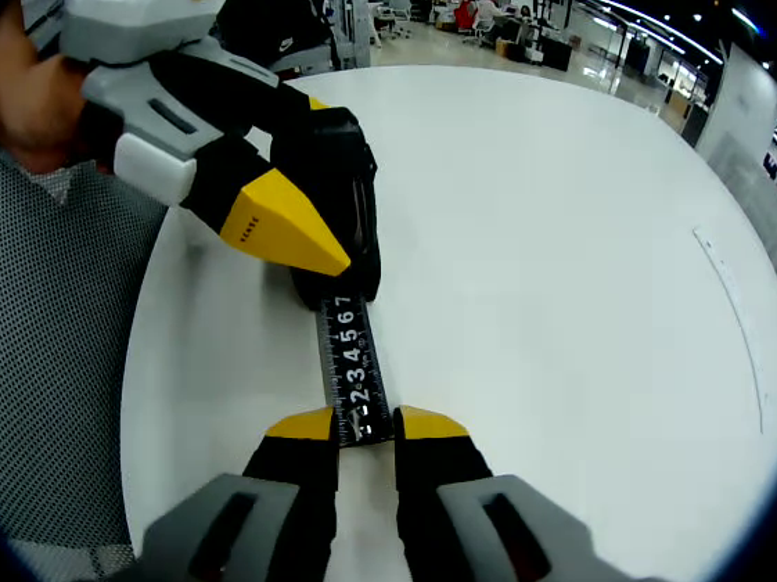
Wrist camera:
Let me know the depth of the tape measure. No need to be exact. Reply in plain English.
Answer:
Relative to the camera, the tape measure sits at a depth of 11 centimetres.
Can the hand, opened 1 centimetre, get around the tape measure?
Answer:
no
